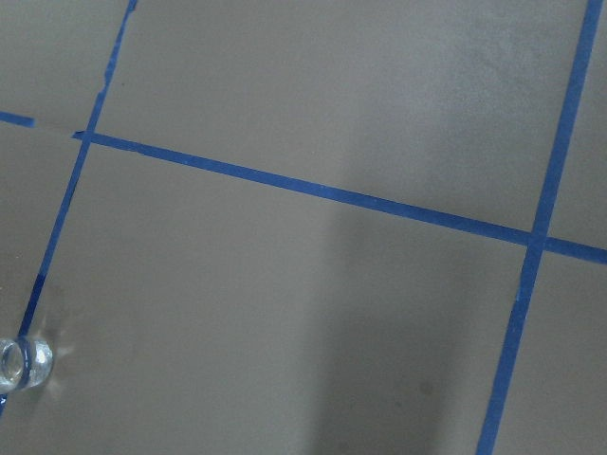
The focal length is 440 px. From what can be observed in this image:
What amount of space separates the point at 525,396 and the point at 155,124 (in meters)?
0.371

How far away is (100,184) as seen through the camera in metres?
0.410

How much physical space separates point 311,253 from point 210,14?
0.243 m

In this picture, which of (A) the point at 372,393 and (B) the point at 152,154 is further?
(B) the point at 152,154

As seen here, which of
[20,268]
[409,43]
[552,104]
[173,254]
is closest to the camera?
[552,104]

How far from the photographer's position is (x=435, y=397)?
1.016ft

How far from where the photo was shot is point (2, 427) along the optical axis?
1.314 feet

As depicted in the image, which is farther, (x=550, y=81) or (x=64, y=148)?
(x=64, y=148)

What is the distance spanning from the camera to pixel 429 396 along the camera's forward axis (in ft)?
1.020

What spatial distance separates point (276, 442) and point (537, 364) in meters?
0.196

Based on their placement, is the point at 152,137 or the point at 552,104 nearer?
the point at 552,104

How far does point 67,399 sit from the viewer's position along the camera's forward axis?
1.268 feet

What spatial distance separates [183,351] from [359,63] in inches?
11.00

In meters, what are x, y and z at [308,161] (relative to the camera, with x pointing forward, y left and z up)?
(0.360, -0.003, 0.053)

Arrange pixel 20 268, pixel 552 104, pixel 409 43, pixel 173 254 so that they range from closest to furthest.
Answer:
pixel 552 104
pixel 409 43
pixel 173 254
pixel 20 268

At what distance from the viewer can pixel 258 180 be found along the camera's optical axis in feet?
1.210

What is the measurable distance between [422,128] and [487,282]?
0.125 metres

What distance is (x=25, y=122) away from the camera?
446 mm

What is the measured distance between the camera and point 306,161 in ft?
1.181

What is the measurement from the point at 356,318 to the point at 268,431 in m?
0.110

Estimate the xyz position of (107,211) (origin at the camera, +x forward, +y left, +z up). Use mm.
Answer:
(404, 181, 13)

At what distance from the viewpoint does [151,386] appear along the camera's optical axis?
36.7 cm

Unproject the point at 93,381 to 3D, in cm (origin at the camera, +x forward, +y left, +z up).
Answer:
(38.2, 18.4, -13.6)
